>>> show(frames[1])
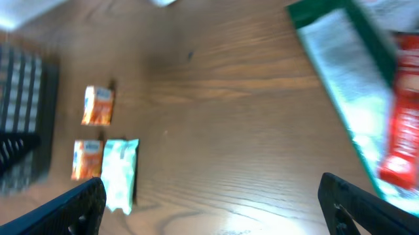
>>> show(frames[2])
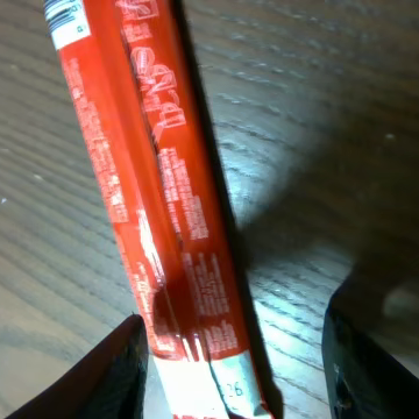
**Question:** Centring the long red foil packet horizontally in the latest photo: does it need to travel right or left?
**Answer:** right

